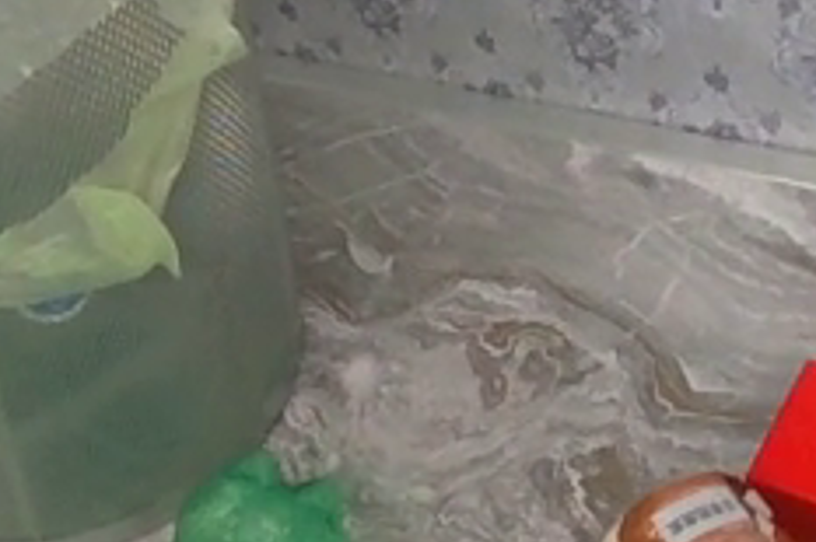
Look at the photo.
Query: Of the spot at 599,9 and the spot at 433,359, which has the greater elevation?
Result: The one that's higher is the spot at 599,9.
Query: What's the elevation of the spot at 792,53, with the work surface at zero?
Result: Relative to the work surface, the height of the spot at 792,53 is 3.8 centimetres.
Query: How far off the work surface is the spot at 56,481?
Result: Relative to the work surface, the height of the spot at 56,481 is 5.2 centimetres.
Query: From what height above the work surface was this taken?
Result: The lens's height over the work surface is 44.0 centimetres.
